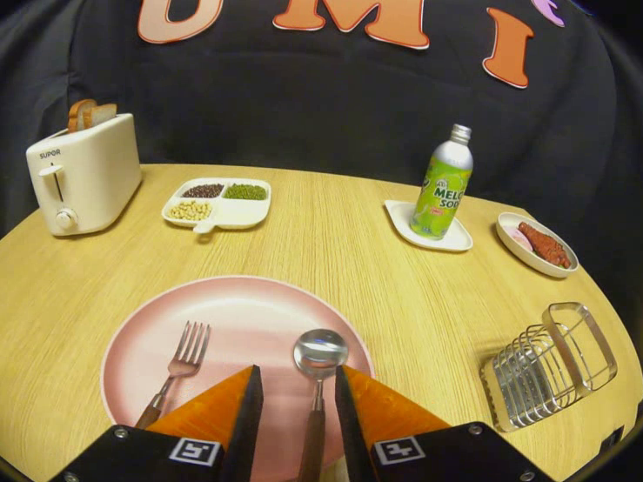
- farther of the white toaster near <84, 175> and the white coaster near <452, 242>: The white coaster.
- farther of the small dish near <536, 245> and the green bottle near <443, 184>: The small dish.
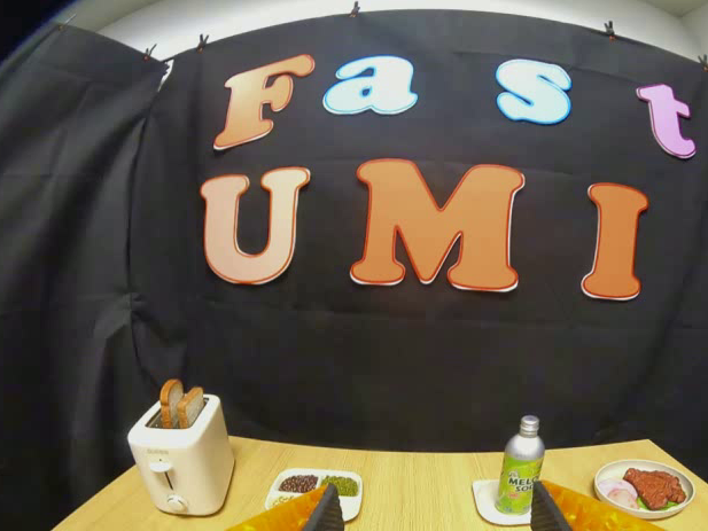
- farther of the point at <565, 453> and the table near <449, 526>: The point at <565, 453>.
- farther of the point at <319, 451> and the point at <228, 122>: The point at <228, 122>.
